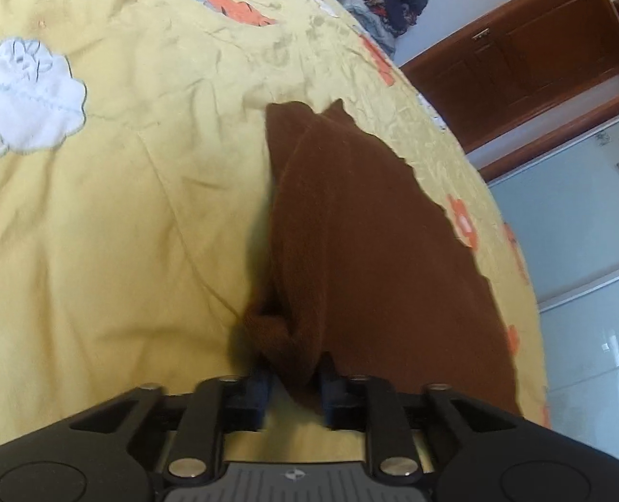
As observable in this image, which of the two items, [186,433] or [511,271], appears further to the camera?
[511,271]

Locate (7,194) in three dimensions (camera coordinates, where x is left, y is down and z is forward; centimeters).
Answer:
(10.5, -2.2, 9.3)

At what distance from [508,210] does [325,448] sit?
5.130 feet

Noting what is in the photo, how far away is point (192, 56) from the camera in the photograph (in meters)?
0.20

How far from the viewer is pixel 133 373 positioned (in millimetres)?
107

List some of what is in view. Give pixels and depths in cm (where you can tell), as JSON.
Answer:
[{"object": "brown garment", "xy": [362, 253]}, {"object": "yellow bedspread", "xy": [83, 244], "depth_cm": 11.1}]

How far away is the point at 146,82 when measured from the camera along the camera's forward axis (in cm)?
16.2

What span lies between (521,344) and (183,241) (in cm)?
59.8

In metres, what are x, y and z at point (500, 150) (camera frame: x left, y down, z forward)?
(-1.481, -0.797, 2.443)

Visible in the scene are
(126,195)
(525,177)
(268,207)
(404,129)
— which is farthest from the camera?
(525,177)

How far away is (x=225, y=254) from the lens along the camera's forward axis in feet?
0.52

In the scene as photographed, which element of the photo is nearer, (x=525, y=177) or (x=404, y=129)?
(x=404, y=129)

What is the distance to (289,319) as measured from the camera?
14.8cm

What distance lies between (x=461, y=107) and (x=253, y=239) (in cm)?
276.7

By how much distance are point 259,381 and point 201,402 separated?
0.088 feet

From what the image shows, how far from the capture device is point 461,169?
66.7 centimetres

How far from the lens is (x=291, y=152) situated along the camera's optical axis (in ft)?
0.69

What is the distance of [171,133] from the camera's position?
0.16 m
